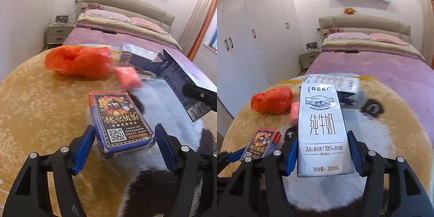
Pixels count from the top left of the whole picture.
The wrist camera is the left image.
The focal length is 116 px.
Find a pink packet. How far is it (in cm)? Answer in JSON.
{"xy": [128, 79], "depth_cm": 21.3}
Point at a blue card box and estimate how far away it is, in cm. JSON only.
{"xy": [120, 123], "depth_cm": 11.8}
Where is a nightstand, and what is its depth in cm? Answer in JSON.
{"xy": [58, 33], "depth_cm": 146.4}
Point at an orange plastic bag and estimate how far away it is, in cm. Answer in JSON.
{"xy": [78, 63], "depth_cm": 17.1}
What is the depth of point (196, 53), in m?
2.050
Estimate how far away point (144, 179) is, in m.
0.119
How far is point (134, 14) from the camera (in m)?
1.690
